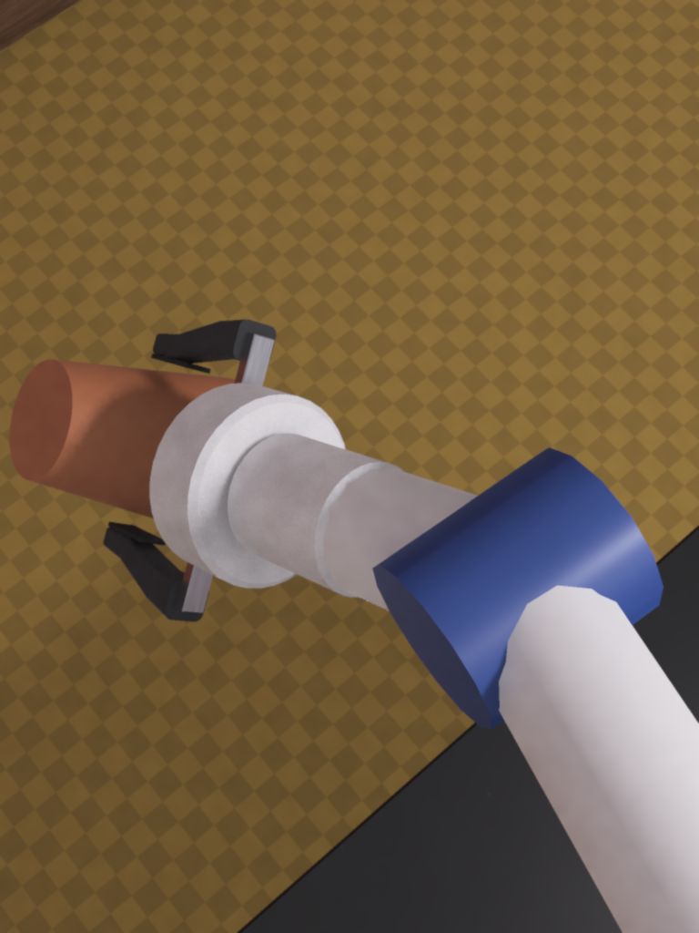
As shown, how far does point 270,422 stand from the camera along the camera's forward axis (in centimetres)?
48.0

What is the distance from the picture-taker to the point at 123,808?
5.413ft

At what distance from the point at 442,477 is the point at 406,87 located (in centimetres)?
71.7

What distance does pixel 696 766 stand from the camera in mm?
324

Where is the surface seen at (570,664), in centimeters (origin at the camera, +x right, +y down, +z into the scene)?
(6.4, 5.7, 34.5)

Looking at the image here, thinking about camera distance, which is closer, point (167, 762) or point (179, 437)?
point (179, 437)

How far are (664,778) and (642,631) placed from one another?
480mm

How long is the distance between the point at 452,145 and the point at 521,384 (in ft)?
1.487

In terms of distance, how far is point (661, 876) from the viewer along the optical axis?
308 millimetres

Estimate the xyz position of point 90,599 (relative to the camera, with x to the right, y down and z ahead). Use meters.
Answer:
(-0.378, 0.194, 1.754)

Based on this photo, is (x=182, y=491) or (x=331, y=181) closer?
(x=182, y=491)

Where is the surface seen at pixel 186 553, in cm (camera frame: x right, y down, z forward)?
(-6.6, 3.5, 48.6)

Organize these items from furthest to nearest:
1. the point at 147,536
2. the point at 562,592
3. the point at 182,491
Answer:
the point at 147,536
the point at 182,491
the point at 562,592

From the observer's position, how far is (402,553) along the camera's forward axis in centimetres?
37.9

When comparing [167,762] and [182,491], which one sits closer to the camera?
[182,491]

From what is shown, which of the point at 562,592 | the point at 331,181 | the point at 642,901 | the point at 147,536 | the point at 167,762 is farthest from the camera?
the point at 331,181

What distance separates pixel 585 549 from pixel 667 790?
0.253 feet

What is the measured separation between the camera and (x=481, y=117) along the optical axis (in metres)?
2.048

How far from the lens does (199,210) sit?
1985 millimetres

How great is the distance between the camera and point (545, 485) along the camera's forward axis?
1.235 feet

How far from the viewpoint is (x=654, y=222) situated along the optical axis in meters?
1.973

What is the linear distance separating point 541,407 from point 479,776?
3.800ft

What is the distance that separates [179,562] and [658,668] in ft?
4.798
